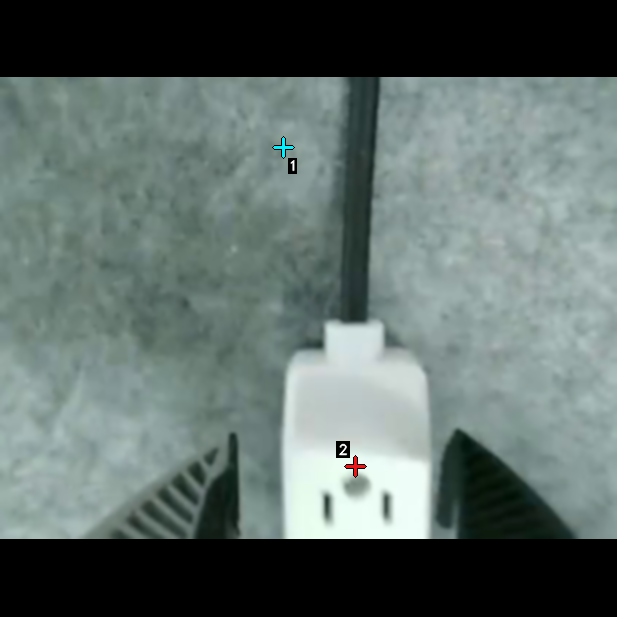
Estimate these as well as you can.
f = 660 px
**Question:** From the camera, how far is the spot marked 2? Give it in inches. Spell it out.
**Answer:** five inches

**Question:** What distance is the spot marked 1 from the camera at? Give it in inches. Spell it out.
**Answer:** five inches

